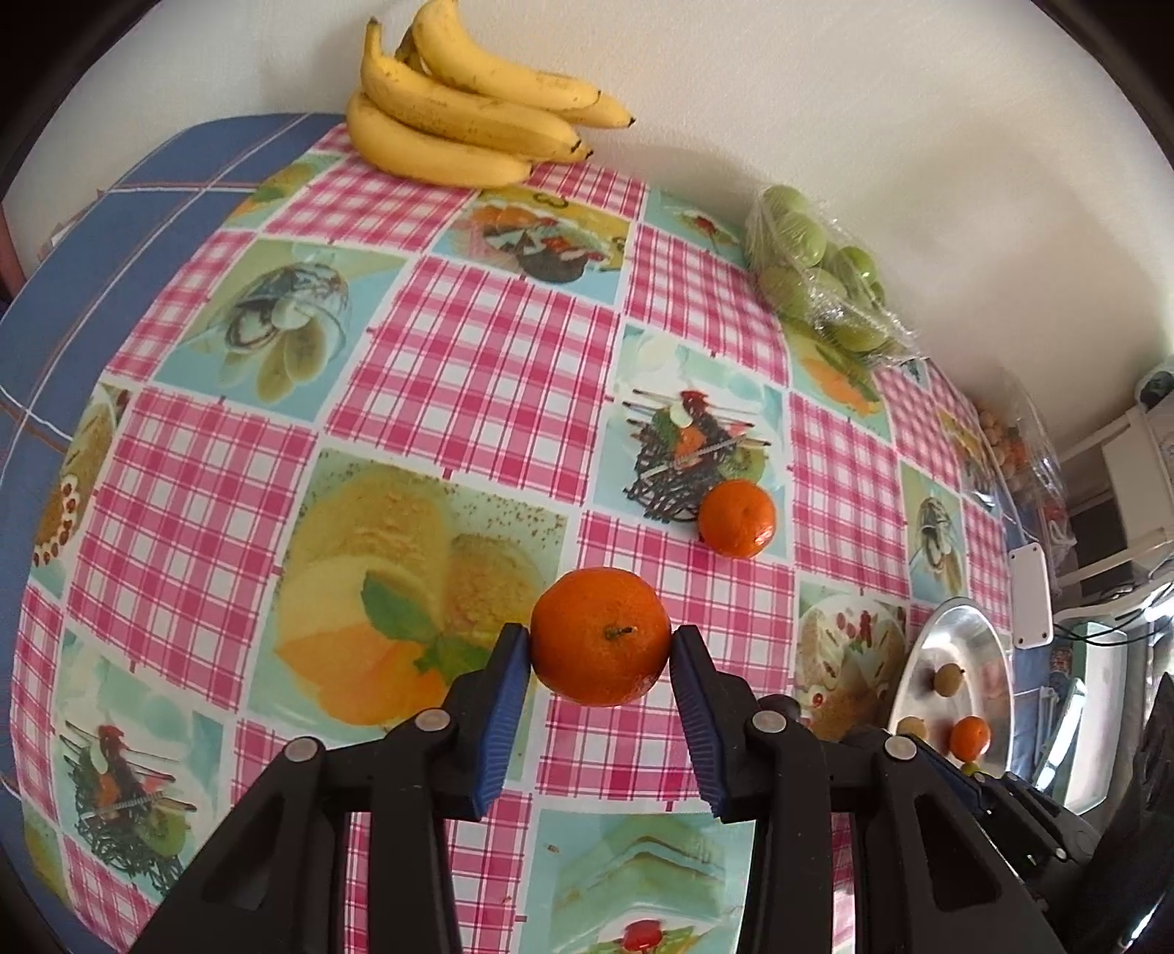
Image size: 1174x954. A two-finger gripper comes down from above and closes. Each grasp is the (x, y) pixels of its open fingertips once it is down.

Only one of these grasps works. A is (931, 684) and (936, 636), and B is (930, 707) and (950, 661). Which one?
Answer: B

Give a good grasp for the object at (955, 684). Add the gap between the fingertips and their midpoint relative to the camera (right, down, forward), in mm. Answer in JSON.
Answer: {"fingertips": [[936, 704], [943, 658]], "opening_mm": 37, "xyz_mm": [254, 121, 244]}

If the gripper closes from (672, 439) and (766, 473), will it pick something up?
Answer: No

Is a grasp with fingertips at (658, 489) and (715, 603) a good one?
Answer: No

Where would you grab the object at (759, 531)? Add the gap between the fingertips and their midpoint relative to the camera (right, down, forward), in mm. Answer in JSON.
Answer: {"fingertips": [[696, 474], [750, 580]], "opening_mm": 58, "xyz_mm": [62, 5, 213]}

